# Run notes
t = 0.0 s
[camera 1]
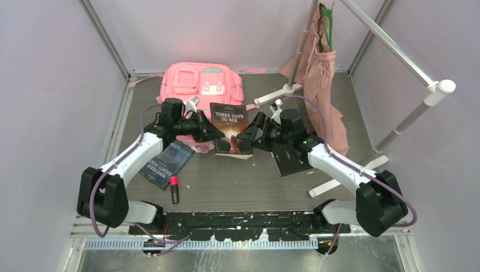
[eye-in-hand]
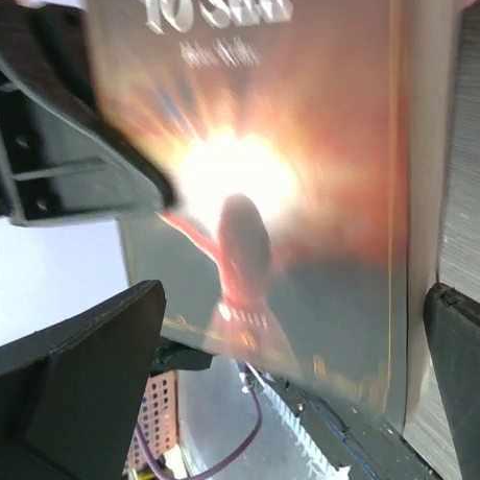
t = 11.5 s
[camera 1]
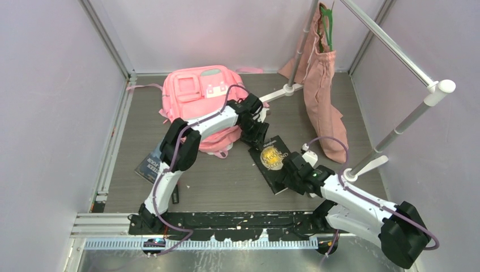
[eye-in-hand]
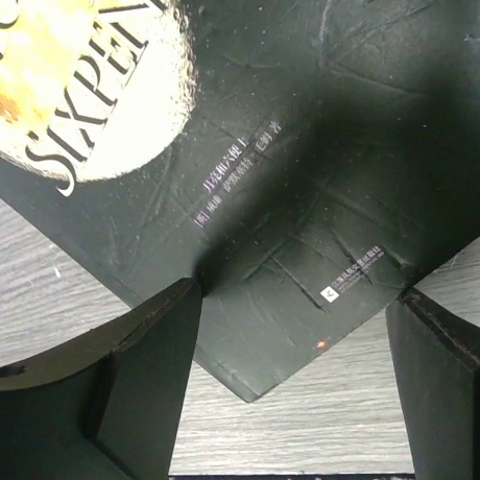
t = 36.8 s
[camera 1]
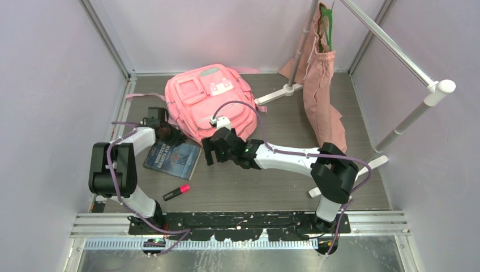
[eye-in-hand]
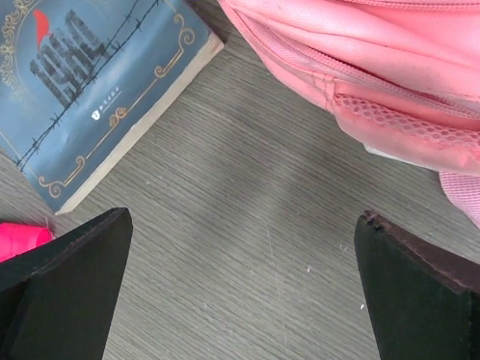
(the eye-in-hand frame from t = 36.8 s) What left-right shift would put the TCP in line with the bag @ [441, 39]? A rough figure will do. Estimate: 76 mm to the right.
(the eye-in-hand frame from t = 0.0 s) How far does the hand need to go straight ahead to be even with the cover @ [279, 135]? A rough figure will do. It's 37 mm.
